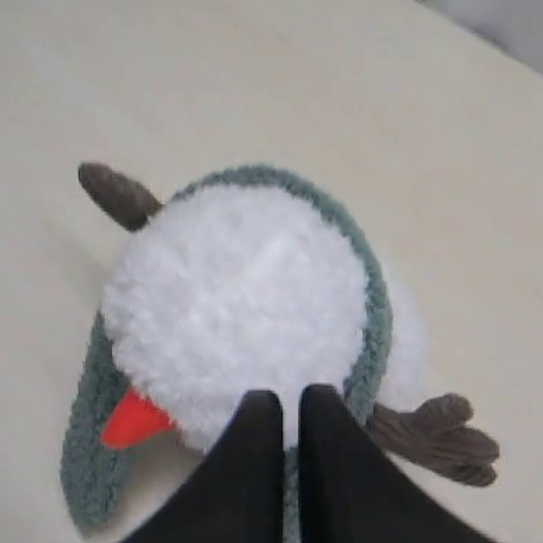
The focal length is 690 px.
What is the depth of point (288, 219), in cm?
25.3
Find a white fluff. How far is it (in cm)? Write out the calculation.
Location: (234, 297)
Opposite edges: (153, 401), (328, 226)
Size in pixels = sqrt((328 - 153)^2 + (401 - 226)^2) = 247 px
True size: about 9.2 cm
Depth = focal length * true size / size in pixels = 690 * 9.2 / 247 = 25.7 cm
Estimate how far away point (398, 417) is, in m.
0.300
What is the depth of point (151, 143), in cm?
51.2
